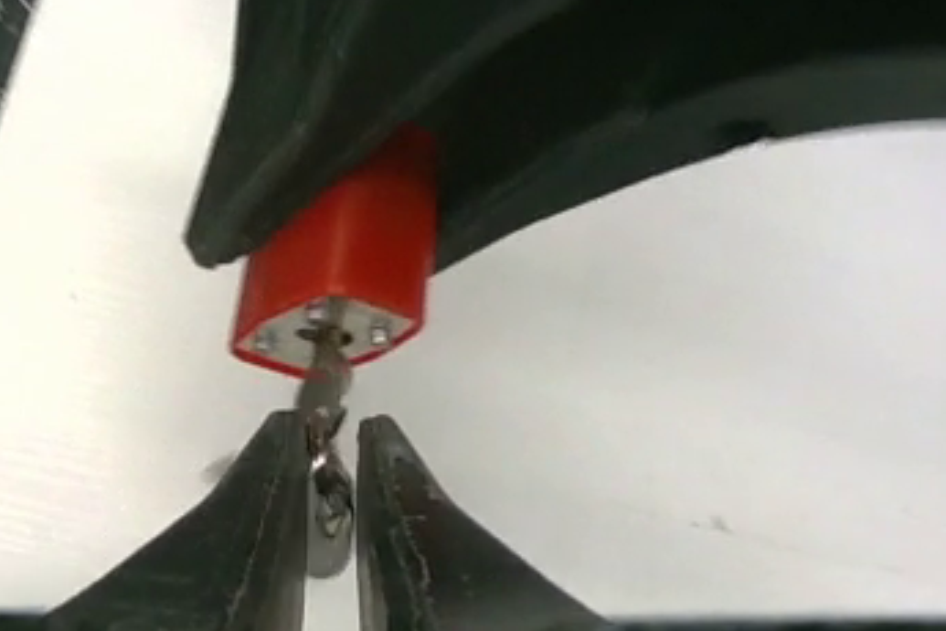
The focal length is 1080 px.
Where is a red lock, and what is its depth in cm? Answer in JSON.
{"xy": [346, 267], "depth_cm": 14.4}
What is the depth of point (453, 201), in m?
0.157
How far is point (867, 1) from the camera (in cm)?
10.6
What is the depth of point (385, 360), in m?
0.354
